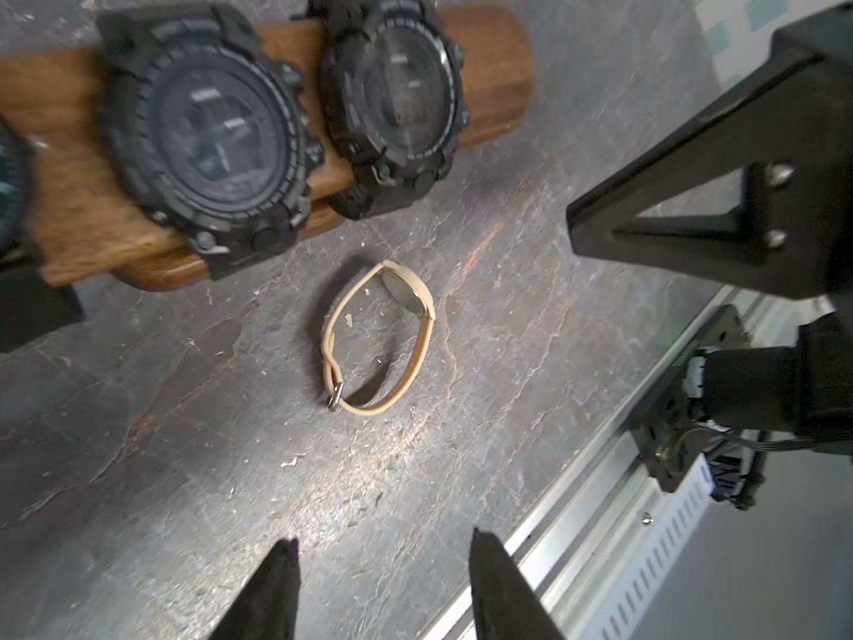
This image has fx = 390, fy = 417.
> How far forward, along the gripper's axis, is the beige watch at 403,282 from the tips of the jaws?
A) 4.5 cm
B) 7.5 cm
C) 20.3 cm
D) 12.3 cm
D) 12.3 cm
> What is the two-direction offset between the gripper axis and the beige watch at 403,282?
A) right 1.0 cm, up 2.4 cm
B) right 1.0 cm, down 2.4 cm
A) right 1.0 cm, up 2.4 cm
